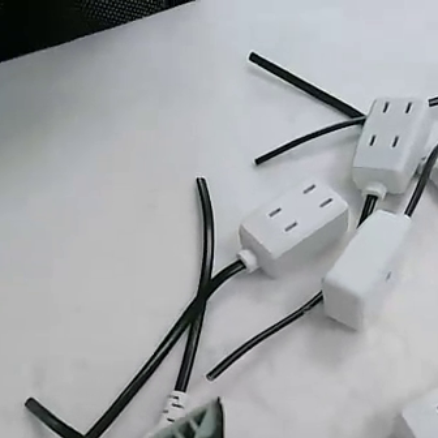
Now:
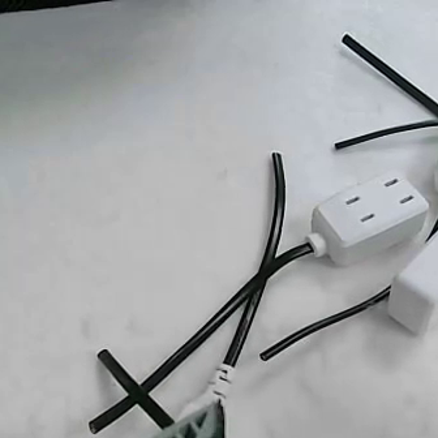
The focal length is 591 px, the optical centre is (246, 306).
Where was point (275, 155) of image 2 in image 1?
[199, 180]
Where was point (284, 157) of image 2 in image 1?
[208, 180]
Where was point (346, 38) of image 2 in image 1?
[252, 56]
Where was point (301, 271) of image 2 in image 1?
[237, 289]
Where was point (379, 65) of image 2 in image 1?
[287, 77]
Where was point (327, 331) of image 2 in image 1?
[270, 341]
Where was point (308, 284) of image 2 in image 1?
[245, 300]
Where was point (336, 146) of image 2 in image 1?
[257, 161]
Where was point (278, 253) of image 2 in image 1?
[213, 274]
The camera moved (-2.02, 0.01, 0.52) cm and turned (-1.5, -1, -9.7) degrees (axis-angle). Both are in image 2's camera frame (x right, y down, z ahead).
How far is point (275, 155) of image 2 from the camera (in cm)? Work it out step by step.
In image 1: (199, 180)
Lens distortion: small
Corrected for the turn = (199, 180) rotated by (1.5, 1, 9.7) degrees = (232, 159)
Parallax in x = 232 - 275 = -43 px
Pixels from centre = 232 - 246 = -14 px
Depth = (focal length * move right - pixels from centre * move ahead) / parallax = (591 * (-2.02) - (-14) * 0.52) / (-43) = (-1193.82 - (-7.28)) / (-43) = -1186.54 / (-43) = 27.6 cm
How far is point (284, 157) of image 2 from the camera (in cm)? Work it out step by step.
In image 1: (208, 180)
Lens distortion: small
Corrected for the turn = (208, 180) rotated by (1.5, 1, 9.7) degrees = (241, 160)
Parallax in x = 241 - 284 = -43 px
Pixels from centre = 241 - 246 = -5 px
Depth = (focal length * move right - pixels from centre * move ahead) / parallax = (591 * (-2.02) - (-5) * 0.52) / (-43) = (-1193.82 - (-2.6)) / (-43) = -1191.22 / (-43) = 27.7 cm
